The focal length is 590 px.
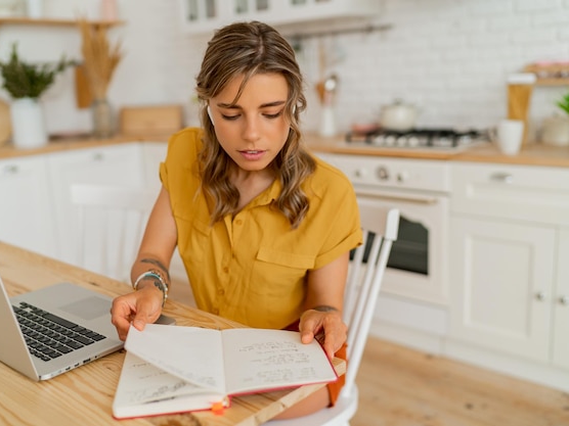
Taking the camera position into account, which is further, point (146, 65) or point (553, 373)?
point (146, 65)

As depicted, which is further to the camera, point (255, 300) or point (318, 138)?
point (318, 138)

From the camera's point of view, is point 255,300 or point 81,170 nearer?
point 255,300

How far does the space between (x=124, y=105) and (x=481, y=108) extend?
2632 millimetres

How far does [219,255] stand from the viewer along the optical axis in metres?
1.42

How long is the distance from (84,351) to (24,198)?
8.38 ft

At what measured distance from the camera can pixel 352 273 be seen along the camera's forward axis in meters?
1.64

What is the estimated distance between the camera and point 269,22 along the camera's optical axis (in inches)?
134

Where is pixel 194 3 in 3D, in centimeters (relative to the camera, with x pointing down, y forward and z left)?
(-132, 370, 56)

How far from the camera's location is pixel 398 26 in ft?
10.4

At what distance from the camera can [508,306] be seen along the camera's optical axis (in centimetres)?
249

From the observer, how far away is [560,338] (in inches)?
92.7

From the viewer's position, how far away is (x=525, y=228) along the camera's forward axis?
237 cm

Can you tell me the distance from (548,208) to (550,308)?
15.8 inches

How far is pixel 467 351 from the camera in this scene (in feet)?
8.84

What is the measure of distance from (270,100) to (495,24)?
6.77 ft

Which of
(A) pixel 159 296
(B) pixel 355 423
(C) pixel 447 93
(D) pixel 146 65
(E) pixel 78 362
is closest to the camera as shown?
(E) pixel 78 362

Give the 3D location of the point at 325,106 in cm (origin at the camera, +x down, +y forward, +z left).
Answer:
(-62, 343, -24)

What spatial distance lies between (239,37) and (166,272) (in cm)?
56

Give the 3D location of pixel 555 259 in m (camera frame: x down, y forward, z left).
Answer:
(0.18, 2.32, -1.06)

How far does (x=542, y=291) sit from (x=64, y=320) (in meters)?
1.91

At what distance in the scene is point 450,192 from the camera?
256 cm

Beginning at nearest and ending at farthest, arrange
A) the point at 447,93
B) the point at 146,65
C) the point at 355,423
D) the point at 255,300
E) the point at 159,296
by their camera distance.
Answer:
1. the point at 159,296
2. the point at 255,300
3. the point at 355,423
4. the point at 447,93
5. the point at 146,65
